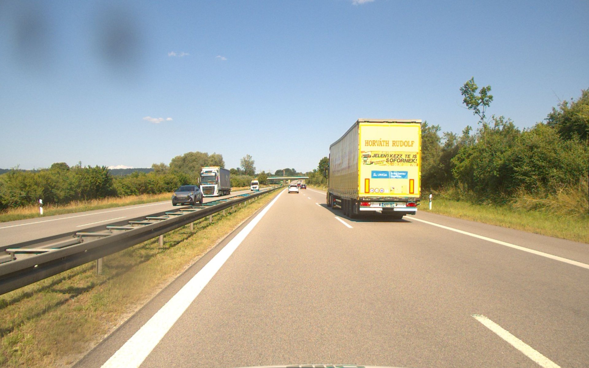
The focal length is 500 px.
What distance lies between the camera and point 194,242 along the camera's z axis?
1263cm

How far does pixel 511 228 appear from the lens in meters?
18.4

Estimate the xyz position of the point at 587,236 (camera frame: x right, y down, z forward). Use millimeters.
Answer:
(8477, 1567, 14546)

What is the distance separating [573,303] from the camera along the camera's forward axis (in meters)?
6.62

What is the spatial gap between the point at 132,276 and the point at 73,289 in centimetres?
122

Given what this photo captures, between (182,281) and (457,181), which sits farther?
(457,181)

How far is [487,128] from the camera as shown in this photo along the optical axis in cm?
4126

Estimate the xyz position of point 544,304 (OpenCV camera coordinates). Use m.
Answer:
(3.18, 1.53, 6.42)

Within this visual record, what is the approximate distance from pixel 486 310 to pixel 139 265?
240 inches

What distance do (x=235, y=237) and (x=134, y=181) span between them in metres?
70.2

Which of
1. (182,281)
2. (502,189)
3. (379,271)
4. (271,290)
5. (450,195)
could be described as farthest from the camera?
(450,195)

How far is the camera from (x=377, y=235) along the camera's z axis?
1530 centimetres

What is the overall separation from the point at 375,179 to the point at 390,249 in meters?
7.24

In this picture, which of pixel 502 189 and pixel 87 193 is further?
pixel 87 193

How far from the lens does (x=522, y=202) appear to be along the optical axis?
24995 millimetres

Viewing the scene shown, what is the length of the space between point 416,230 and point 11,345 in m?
14.1

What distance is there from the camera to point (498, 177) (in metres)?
29.3

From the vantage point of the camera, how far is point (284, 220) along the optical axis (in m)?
21.0

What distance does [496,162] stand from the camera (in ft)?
92.7

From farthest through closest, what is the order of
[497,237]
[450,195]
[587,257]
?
[450,195] → [497,237] → [587,257]

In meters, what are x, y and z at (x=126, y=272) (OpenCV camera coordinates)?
(-2.96, 1.50, 8.51)

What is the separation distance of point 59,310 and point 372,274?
489 cm

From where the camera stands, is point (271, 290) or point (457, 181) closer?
point (271, 290)
